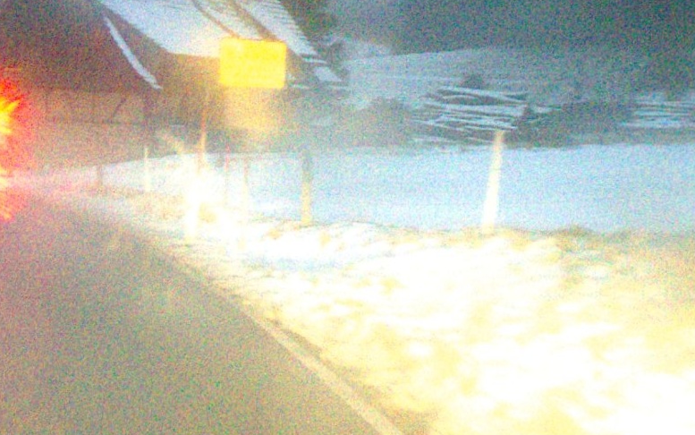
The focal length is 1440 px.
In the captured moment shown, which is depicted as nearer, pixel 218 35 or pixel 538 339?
pixel 538 339

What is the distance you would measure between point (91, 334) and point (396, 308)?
2490 millimetres

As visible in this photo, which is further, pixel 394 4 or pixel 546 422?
pixel 394 4

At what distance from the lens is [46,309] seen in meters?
13.0

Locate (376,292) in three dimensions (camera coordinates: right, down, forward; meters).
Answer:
(0.24, 0.62, 12.84)

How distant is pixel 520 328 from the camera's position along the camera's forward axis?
9773 millimetres

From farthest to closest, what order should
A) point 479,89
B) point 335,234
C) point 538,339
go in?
point 479,89 → point 335,234 → point 538,339

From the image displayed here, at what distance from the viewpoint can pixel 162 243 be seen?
2081cm

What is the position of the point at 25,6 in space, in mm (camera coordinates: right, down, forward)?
(-12695, -7928, 55891)

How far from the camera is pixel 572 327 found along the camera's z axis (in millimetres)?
9258

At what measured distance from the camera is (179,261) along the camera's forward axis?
18.1 meters

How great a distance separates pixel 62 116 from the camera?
183 ft

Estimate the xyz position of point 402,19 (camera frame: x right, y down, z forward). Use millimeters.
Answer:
(749, -2610, 20113)

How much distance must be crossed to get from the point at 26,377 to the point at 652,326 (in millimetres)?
3966

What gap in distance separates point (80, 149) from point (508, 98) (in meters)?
22.0

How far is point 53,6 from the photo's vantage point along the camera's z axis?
55.6m

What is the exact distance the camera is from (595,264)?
11.9 m

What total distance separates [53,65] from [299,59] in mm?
36915

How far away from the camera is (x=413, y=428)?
8.11m

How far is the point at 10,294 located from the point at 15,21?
43.9 metres

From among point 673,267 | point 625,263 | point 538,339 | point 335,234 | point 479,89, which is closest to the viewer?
point 538,339

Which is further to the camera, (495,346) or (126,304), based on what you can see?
(126,304)

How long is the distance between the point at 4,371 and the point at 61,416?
1.44 meters
